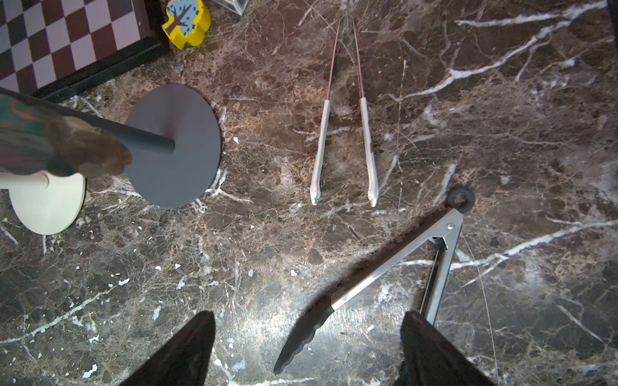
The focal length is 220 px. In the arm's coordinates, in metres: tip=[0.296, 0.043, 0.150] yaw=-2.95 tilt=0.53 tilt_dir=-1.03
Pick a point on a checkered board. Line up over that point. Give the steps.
Checkered board: at (67, 42)
Spot straight below the gripper: (333, 253)
Error right in the image ≈ -0.319 m
Error up in the image ≈ 0.232 m
Image right, in the arm's axes = (cos(yaw), sin(yaw)) = (cos(-2.95), sin(-2.95)) = (-0.982, -0.190)
Image up, in the arm's axes = (-sin(yaw), cos(yaw)) = (0.190, -0.982)
Move = error right × image right + error up × image up = -0.319 × (-0.982, -0.190) + 0.232 × (0.190, -0.982) = (0.357, -0.167) m
Target = tip + move = (0.296, 0.043) + (0.357, -0.167) = (0.653, -0.124) m
Length of the move = √(0.357² + (-0.167)²) = 0.394 m
Already lined up (within 0.02 m)? 0.394 ≥ 0.02, so no
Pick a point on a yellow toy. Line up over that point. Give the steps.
Yellow toy: at (185, 28)
Spot straight below the gripper: (333, 253)
Error right in the image ≈ -0.167 m
Error up in the image ≈ 0.236 m
Image right, in the arm's axes = (cos(yaw), sin(yaw)) = (cos(-2.95), sin(-2.95)) = (-0.982, -0.190)
Image up, in the arm's axes = (-sin(yaw), cos(yaw)) = (0.190, -0.982)
Move = error right × image right + error up × image up = -0.167 × (-0.982, -0.190) + 0.236 × (0.190, -0.982) = (0.209, -0.200) m
Target = tip + move = (0.296, 0.043) + (0.209, -0.200) = (0.505, -0.157) m
Length of the move = √(0.209² + (-0.200)²) = 0.289 m
Already lined up (within 0.02 m)? 0.289 ≥ 0.02, so no
